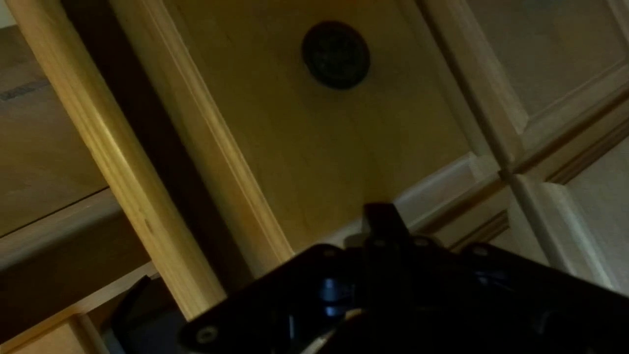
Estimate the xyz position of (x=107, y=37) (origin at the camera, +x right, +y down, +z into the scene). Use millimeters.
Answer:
(-90, -61, 155)

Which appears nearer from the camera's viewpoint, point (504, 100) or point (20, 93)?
point (20, 93)

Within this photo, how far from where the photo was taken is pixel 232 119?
0.153 metres

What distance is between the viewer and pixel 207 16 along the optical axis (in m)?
0.155

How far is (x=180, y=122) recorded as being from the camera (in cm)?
16.3

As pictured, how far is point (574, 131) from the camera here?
0.227 meters

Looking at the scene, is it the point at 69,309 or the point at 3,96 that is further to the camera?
the point at 69,309

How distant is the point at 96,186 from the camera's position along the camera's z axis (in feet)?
1.165

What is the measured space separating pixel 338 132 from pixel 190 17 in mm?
80

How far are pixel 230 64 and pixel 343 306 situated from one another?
0.109 metres

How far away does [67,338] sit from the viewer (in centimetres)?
41.3

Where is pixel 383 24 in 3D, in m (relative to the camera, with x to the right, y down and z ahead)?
(0.034, -0.080, 0.185)

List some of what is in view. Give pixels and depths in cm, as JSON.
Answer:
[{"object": "honey-oak drawer", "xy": [295, 123], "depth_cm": 16.3}]

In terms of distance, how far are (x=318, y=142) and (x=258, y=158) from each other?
0.094 feet

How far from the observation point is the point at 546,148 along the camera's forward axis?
219 millimetres

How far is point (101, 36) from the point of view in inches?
6.06

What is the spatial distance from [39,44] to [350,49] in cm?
12.9
